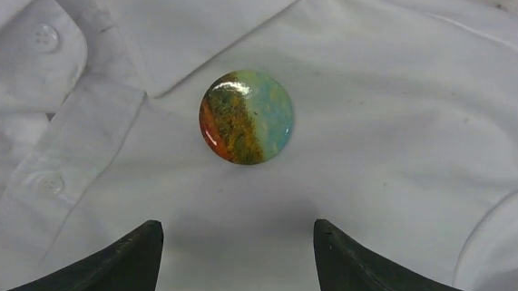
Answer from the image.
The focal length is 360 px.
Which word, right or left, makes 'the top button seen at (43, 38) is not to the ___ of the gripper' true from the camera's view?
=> Right
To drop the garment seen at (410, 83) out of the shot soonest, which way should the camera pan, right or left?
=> Left
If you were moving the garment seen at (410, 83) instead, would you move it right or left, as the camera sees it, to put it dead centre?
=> Left
